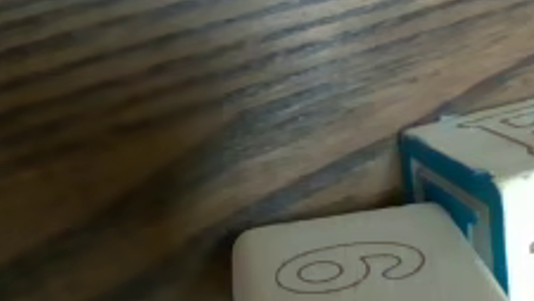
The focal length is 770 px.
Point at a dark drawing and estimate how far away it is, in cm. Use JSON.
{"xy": [331, 269], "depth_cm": 9.3}
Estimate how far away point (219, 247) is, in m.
0.110
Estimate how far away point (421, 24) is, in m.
0.112
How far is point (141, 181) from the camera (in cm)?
10.3
